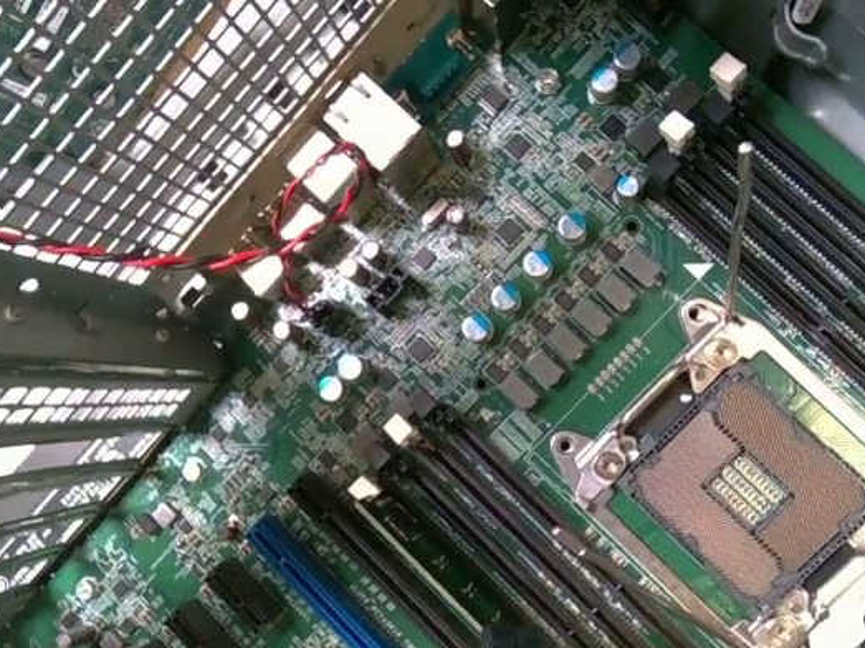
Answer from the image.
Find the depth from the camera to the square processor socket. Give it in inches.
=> Approximately 8 inches
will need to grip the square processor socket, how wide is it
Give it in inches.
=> Approximately 2 inches
